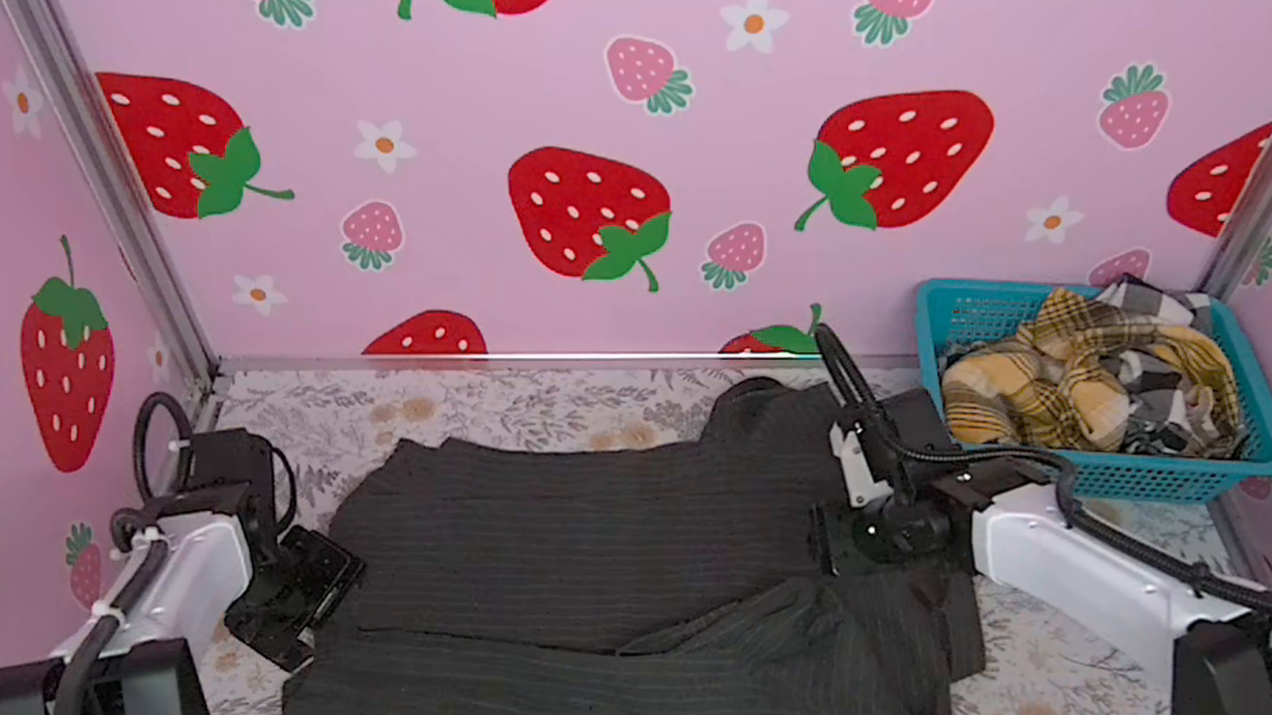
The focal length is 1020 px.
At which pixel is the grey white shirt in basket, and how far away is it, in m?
(1166, 416), 1.005 m
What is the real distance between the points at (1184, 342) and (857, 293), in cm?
34.9
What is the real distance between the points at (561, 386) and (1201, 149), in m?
0.730
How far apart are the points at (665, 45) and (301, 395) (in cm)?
57.9
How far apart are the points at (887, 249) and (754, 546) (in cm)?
37.3
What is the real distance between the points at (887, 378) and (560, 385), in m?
0.392
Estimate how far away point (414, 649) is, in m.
0.981
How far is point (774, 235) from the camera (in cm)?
114.4
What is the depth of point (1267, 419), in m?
1.051
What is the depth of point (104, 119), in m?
1.002
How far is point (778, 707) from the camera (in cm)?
91.6
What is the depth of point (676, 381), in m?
1.224
